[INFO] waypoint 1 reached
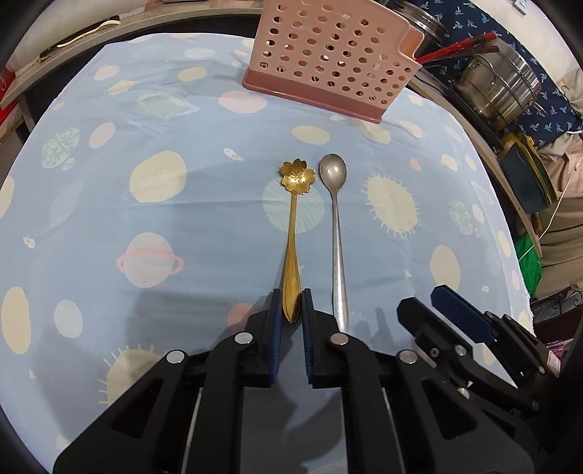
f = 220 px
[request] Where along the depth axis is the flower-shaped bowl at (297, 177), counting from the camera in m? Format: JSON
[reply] {"result_m": 0.164}
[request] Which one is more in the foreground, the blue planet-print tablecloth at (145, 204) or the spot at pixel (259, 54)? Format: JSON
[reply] {"result": "blue planet-print tablecloth at (145, 204)"}
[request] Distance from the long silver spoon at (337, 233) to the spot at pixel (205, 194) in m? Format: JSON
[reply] {"result_m": 0.097}
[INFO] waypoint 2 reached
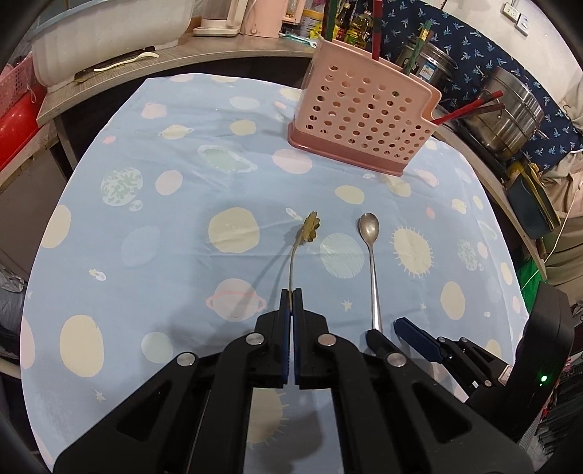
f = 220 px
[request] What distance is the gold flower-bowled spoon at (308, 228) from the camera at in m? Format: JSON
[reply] {"result_m": 0.198}
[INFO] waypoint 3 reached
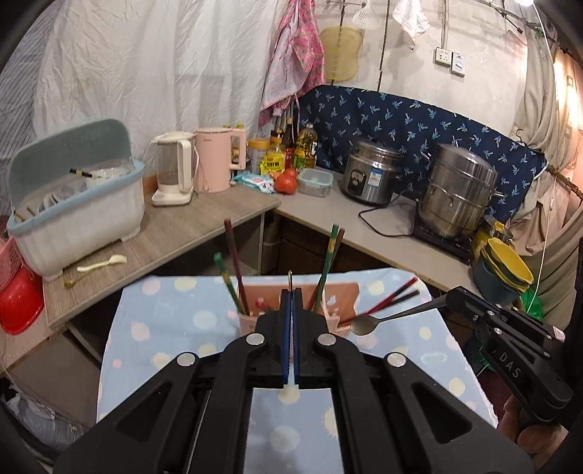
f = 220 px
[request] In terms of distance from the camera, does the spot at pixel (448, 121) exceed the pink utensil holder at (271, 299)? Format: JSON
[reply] {"result": true}
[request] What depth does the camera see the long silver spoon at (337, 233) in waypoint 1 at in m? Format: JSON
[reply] {"result_m": 0.160}
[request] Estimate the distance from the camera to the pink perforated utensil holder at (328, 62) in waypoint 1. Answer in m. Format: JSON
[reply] {"result_m": 0.179}
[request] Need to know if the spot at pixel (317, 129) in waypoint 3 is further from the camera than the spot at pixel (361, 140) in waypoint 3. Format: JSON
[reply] {"result": true}
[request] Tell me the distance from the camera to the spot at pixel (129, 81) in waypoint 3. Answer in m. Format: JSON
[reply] {"result_m": 0.436}
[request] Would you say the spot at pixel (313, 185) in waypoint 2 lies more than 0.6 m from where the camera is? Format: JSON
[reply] {"result": false}
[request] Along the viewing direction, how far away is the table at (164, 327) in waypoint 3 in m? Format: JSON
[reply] {"result_m": 0.362}
